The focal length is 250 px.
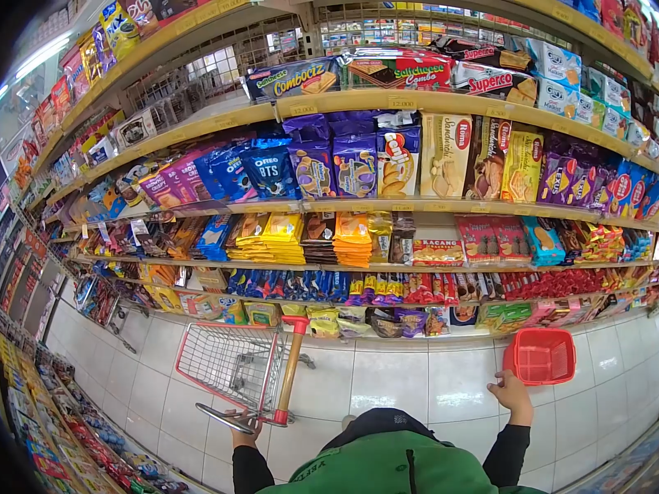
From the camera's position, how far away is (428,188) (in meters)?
0.51

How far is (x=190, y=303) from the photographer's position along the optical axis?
1.21m

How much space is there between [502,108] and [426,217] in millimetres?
500

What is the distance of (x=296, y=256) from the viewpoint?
0.70 meters

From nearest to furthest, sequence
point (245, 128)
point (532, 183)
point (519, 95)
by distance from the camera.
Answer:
1. point (519, 95)
2. point (532, 183)
3. point (245, 128)

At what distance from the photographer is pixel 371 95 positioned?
37.8 cm

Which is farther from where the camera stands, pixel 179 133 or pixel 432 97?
pixel 179 133

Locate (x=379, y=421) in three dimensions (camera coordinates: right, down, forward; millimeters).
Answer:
(92, 350, 411)

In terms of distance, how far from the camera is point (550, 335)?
0.85m

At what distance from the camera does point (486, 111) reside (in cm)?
34.7

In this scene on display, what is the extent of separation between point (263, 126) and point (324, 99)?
11.76 inches

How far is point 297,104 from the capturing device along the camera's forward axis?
0.41m

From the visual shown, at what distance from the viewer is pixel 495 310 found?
0.90 meters

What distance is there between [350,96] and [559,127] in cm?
42.7

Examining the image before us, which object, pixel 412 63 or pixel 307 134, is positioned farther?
pixel 307 134

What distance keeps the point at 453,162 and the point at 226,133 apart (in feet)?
2.03

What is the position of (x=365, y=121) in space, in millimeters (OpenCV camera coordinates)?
(61, -230, 421)

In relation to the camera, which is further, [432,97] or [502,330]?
[502,330]

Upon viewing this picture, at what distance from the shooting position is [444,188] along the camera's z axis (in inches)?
19.81

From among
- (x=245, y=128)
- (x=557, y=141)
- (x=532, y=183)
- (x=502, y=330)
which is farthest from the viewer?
(x=502, y=330)

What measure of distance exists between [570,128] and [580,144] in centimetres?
13.7

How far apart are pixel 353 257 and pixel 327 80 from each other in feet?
1.55

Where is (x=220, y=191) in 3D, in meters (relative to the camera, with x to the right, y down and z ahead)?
(-0.292, -0.145, 0.617)
